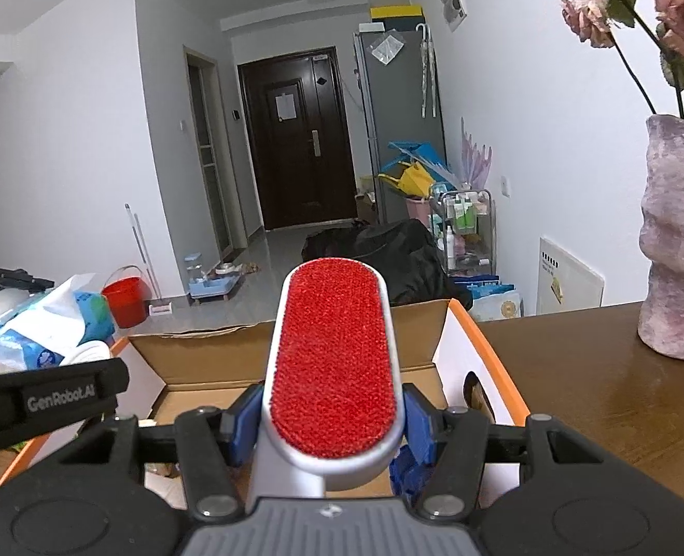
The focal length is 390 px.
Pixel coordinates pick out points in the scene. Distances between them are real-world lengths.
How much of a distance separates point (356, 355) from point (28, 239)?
138.70 inches

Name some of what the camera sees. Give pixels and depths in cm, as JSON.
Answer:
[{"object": "brown table", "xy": [616, 393], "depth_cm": 26.8}, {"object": "box", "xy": [207, 357], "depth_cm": 35.6}]

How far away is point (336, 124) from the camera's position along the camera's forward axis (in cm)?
424.4

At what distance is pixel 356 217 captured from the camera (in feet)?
15.025

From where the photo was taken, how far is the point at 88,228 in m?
2.424

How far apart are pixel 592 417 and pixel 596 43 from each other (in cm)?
35.1

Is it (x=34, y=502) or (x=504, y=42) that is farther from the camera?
(x=504, y=42)

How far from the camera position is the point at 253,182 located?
4.471m

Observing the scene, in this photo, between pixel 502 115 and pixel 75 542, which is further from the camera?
pixel 502 115

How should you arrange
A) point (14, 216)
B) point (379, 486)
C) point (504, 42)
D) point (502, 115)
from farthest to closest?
point (14, 216), point (502, 115), point (504, 42), point (379, 486)

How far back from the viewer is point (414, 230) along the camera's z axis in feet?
4.544

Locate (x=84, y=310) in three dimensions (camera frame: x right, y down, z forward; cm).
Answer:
(-26.5, 3.0, 33.3)

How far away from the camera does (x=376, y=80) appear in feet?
8.229

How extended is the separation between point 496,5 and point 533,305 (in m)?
1.206

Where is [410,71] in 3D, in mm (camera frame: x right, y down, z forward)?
(495, -1492, 2470)

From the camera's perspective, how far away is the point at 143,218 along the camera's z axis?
242.2 cm

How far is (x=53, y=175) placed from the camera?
7.487ft

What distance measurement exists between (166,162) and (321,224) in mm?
2328
